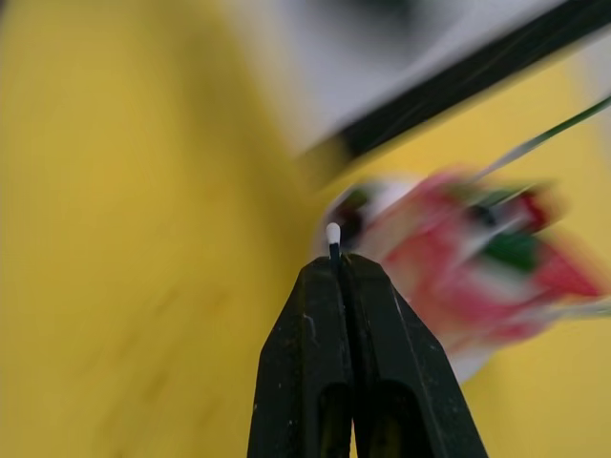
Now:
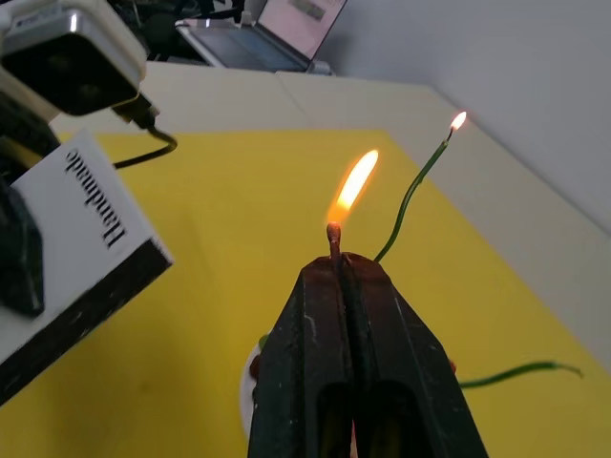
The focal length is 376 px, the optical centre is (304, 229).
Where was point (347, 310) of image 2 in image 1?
on the gripper
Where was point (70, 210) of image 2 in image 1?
out of view
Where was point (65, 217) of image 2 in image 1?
out of view
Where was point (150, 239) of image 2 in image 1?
moved
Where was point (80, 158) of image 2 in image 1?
out of view
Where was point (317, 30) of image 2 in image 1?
out of view
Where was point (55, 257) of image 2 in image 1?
out of view
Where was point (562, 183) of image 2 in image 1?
out of view
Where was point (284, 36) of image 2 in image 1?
out of view
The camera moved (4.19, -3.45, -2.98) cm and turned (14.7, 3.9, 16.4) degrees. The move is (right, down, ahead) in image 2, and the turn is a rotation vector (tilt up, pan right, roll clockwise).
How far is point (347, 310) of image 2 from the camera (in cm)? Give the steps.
Same point in image 1: it moves with the camera, so can't triangulate
Depth ≈ 7.6 cm
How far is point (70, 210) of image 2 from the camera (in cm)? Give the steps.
Same point in image 1: out of view, so can't triangulate
Depth ≈ 12.5 cm
